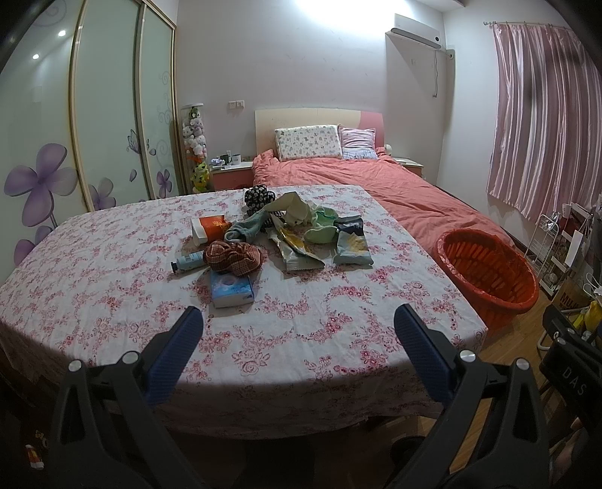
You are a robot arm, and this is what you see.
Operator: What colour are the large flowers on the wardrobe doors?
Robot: Purple
Operator: Which of these two is further from the camera: the tissue pack at <231, 289>, the tube at <187, 260>?
Robot: The tube.
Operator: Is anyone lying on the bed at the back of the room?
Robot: No, nobody is lying on the bed.
Operator: Estimate how far the tube at <187, 260> lies from the blue chip bag at <353, 245> in the physical scene.
Robot: About 26.8 cm.
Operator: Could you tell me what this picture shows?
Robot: A bedroom with a patterned cloth spread in the foreground holding a pile of packets and fabric items, with a bed, wardrobe and curtained window behind it and dark gripper parts at the bottom edge.
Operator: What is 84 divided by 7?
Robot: 12
Operator: Ranking the point at <210, 227> and the checked cloth at <233, 255> by distance from the camera, which comes out farther?
Robot: The point at <210, 227>.
Operator: The blue chip bag at <353, 245>: less than 23 cm from camera? (yes/no)
Robot: No.
